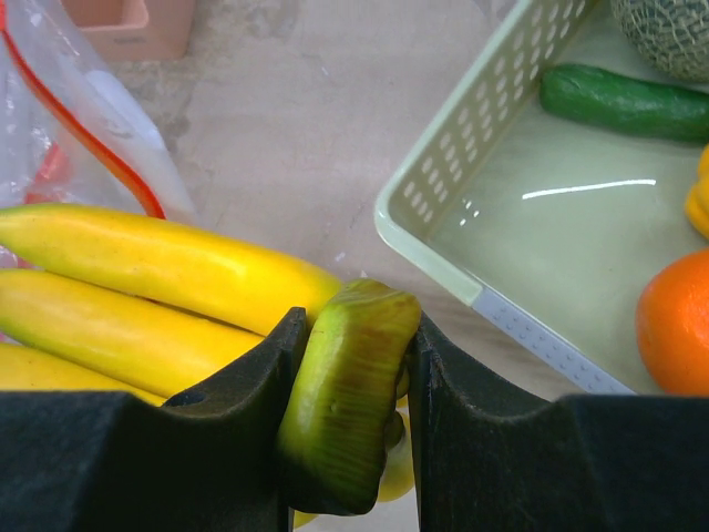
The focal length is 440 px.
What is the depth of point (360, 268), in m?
0.293
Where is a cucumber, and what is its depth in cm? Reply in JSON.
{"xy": [579, 93], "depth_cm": 23.7}
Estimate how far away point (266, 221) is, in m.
0.319
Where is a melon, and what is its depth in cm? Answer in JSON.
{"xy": [668, 30], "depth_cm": 18.9}
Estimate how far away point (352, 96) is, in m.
0.311
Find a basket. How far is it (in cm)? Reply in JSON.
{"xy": [545, 218], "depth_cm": 25.9}
